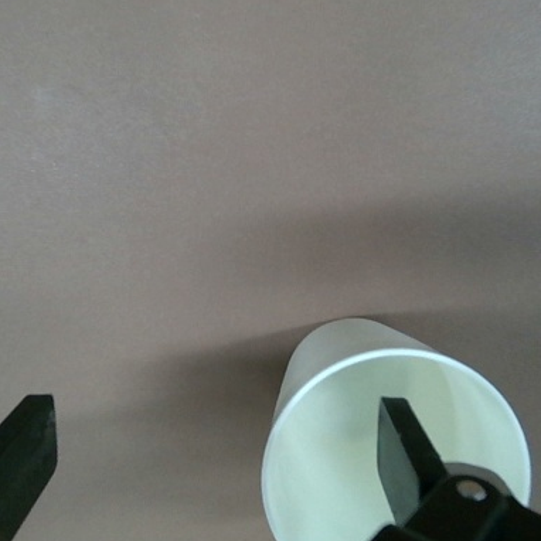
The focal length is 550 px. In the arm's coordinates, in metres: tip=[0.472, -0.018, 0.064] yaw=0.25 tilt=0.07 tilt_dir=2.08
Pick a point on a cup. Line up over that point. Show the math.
Cup: at (346, 387)
Spot straight below the gripper: (230, 360)
Offset right in the picture ≈ 0.049 m
Offset up in the picture ≈ -0.013 m
Picture right, in the arm's axes = (cos(yaw), sin(yaw)) = (cos(0.25), sin(0.25)) = (0.969, 0.247)
Picture up, in the arm's axes = (-sin(yaw), cos(yaw)) = (-0.247, 0.969)
Move = offset right · picture right + offset up · picture up = 0.049 · (0.969, 0.247) + (-0.013) · (-0.247, 0.969) = (0.051, 0.000) m
Target = tip + move = (0.472, -0.018) + (0.051, 0.000) = (0.523, -0.018) m
Distance to move = √(0.051² + 0.000²) = 0.051 m
Lined up to begin with (within 0.02 m)? 0.051 ≥ 0.02, so no
